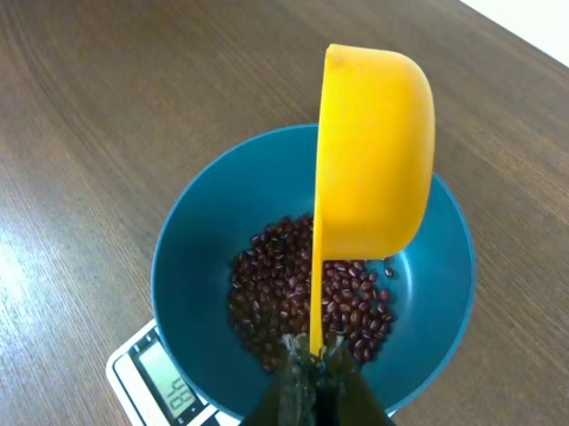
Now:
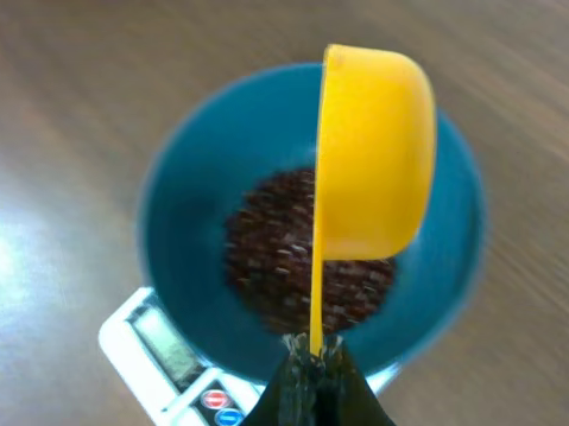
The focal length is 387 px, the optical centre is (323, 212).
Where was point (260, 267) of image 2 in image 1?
[264, 310]
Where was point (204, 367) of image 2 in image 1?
[204, 405]
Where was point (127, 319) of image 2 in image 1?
[134, 352]
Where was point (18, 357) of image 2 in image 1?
[25, 383]
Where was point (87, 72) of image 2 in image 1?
[116, 114]
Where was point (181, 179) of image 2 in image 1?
[196, 223]
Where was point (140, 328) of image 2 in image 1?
[146, 361]
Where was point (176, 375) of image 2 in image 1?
[176, 411]
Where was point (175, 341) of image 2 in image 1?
[177, 376]
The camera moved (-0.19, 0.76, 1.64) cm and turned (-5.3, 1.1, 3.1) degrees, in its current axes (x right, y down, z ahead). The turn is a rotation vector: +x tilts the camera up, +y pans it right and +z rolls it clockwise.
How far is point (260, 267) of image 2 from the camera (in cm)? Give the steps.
Same point in image 1: (264, 310)
Lens distortion: small
Corrected for the turn = (264, 310) rotated by (5.3, -1.1, -3.1) degrees = (262, 276)
Parallax in y = 276 - 267 = 9 px, too small to triangulate
Depth by eye ≈ 23.7 cm
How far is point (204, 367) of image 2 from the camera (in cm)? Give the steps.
Same point in image 1: (204, 405)
Lens distortion: small
Corrected for the turn = (204, 405) rotated by (5.3, -1.1, -3.1) degrees = (210, 369)
Parallax in x = 210 - 204 = 6 px, too small to triangulate
Depth by eye ≈ 24.3 cm
